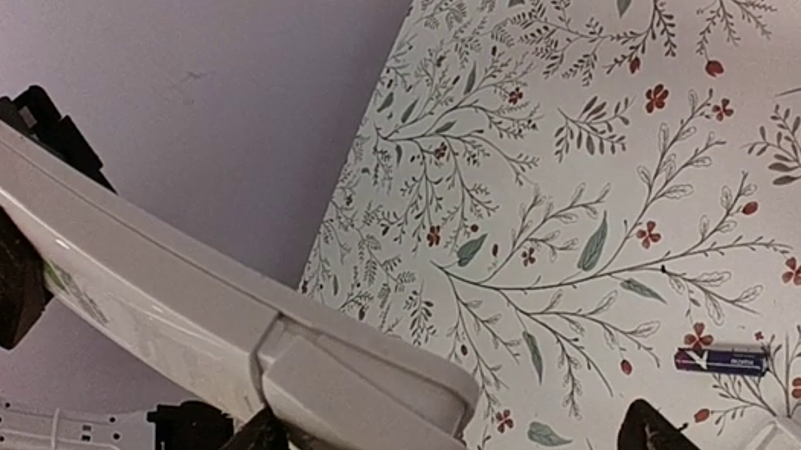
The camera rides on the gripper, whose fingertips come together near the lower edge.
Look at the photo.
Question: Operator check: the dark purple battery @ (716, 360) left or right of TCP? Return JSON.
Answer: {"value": "right"}

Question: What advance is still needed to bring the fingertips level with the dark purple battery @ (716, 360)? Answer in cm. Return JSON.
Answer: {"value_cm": 7.8}

